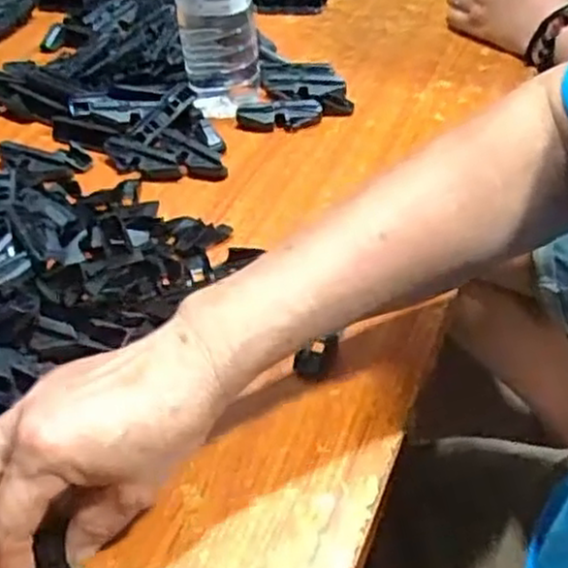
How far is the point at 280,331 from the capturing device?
13.42 inches

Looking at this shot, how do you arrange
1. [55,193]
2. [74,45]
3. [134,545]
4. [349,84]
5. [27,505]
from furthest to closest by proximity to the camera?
[74,45]
[349,84]
[55,193]
[134,545]
[27,505]

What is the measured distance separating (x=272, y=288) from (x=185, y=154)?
0.889ft

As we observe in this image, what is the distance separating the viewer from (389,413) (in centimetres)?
42.5

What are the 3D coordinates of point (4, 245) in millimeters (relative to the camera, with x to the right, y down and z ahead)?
(-200, -28, 512)

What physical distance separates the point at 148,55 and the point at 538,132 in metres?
0.448

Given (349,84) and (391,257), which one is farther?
(349,84)

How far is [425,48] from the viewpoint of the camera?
28.04 inches

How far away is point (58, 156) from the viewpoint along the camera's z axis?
591mm

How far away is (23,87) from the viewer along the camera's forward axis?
0.660m

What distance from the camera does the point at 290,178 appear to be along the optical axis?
1.904 feet

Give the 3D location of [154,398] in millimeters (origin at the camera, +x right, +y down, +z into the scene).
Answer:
(-58, 50, 328)

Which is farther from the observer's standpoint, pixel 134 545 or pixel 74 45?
pixel 74 45

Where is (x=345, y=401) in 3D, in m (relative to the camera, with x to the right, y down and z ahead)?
(0.035, 0.066, 0.431)

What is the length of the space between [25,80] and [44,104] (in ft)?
0.161

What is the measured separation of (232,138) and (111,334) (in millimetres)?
234

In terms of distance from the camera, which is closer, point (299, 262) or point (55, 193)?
point (299, 262)

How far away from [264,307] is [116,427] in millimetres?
84

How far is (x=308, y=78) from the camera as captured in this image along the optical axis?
656mm

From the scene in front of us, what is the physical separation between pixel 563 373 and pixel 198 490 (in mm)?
597

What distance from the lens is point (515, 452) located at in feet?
1.846

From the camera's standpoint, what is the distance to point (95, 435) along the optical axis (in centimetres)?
32.0

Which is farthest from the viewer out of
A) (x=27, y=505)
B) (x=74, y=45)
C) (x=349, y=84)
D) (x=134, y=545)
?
(x=74, y=45)
